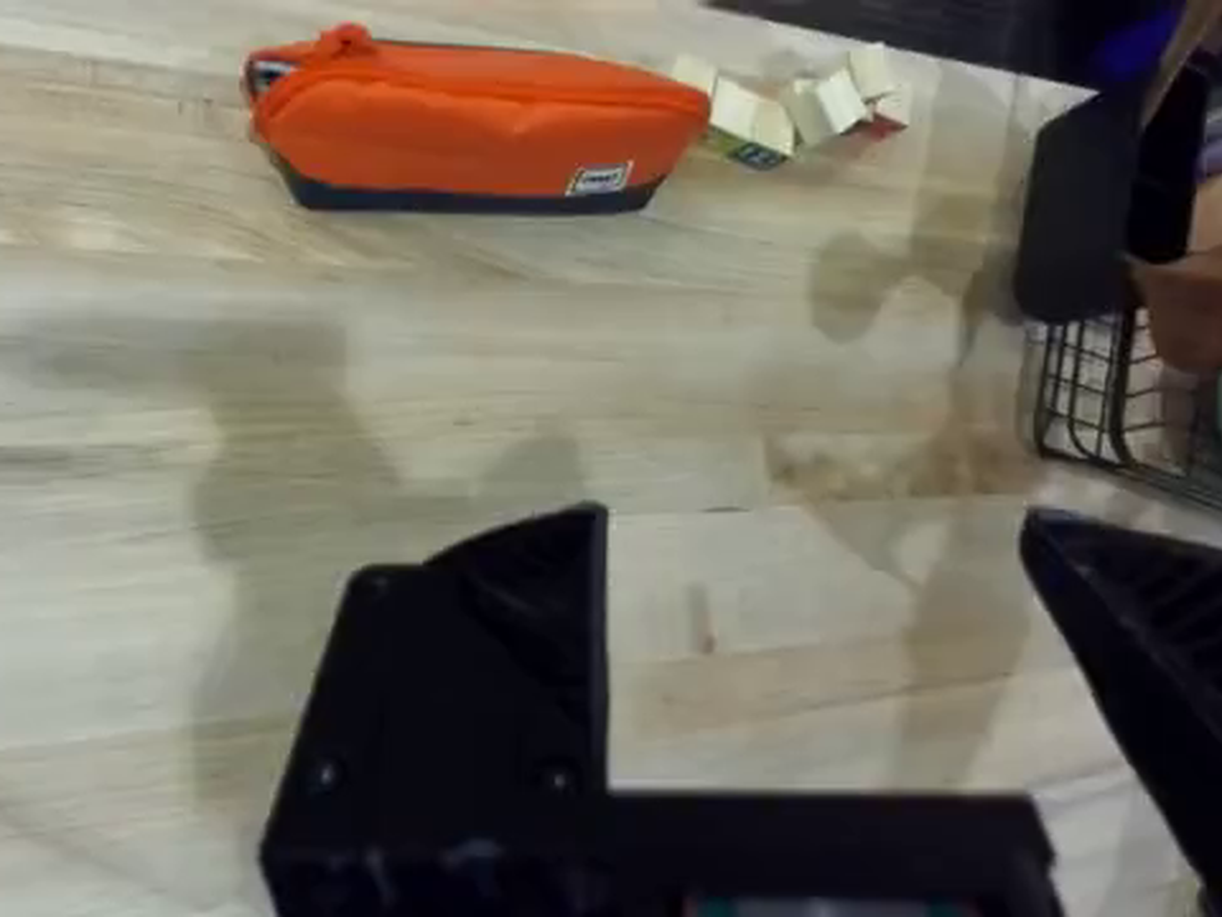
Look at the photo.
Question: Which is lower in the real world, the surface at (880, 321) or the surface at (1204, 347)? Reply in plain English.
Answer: It's the surface at (880, 321).

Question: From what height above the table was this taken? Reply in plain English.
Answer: It's 50.1cm up.

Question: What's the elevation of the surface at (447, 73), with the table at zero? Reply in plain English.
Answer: It's 9.0cm up.

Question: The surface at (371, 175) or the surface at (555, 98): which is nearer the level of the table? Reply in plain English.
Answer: The surface at (371, 175) is lower.

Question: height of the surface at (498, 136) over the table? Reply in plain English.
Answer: It's 8.3cm up.

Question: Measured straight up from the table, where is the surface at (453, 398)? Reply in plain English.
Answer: It's 0.0cm up.

